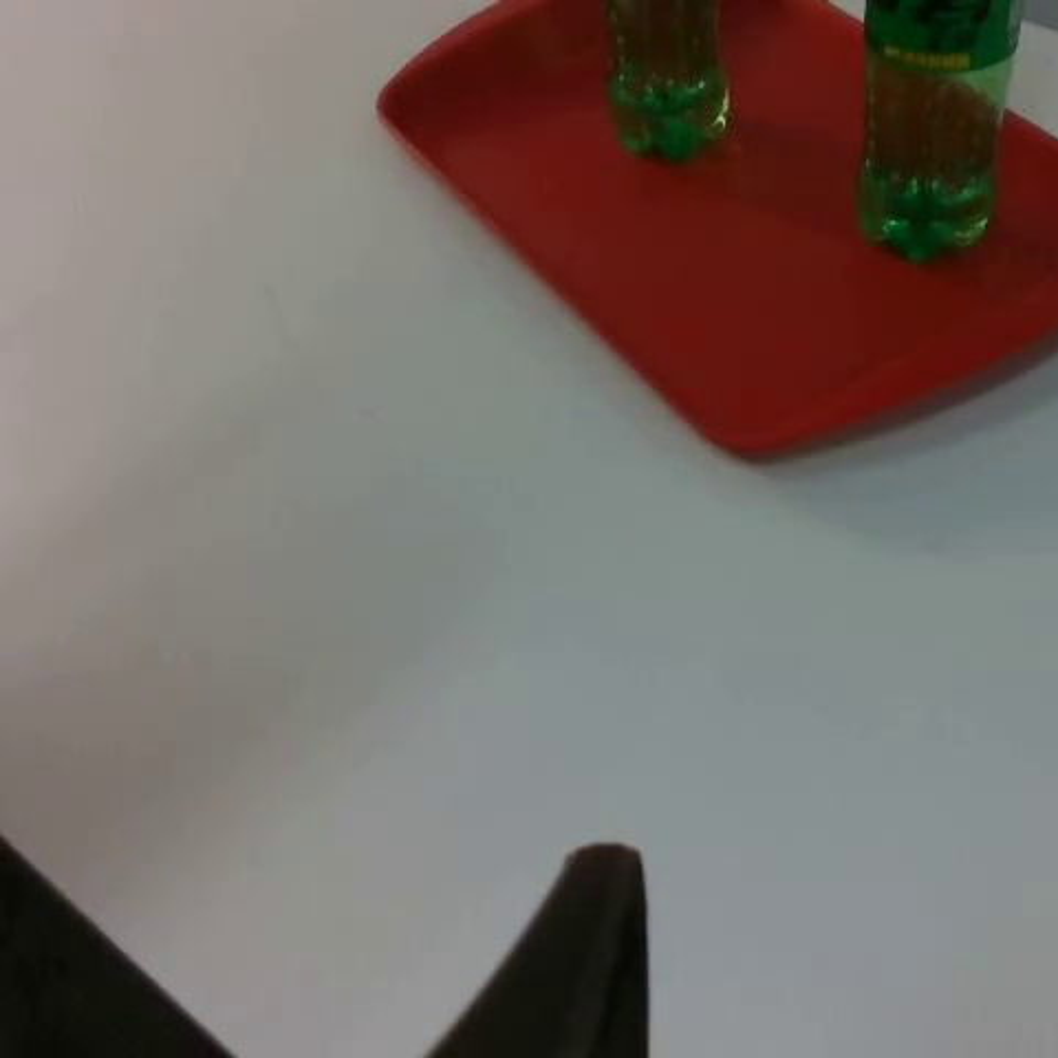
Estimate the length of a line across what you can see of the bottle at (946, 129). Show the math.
Real size: about 5.6 cm
Opposite edges: (867, 126), (997, 131)
Size in pixels = sqrt((997 - 867)^2 + (131 - 126)^2) = 130 px
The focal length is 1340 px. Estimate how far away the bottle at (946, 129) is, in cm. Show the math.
Distance from the camera = focal length * real size / size in pixels = 1340 * 5.6 / 130 = 57.7 cm
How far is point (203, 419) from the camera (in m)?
0.583
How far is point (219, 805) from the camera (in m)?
0.455
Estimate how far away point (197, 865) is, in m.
0.441
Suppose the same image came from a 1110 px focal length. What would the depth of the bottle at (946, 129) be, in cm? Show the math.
Distance from the camera = focal length * real size / size in pixels = 1110 * 5.6 / 130 = 47.8 cm
